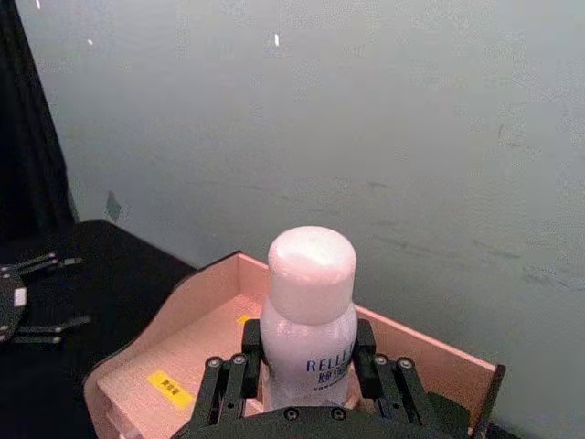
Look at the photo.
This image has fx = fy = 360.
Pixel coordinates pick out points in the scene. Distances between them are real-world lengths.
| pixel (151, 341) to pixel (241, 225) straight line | 23.0 cm. |
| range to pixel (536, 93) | 26.8 cm. |
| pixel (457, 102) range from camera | 30.3 cm. |
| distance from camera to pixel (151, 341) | 34.6 cm. |
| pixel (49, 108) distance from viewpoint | 83.5 cm. |
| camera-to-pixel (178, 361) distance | 33.2 cm. |
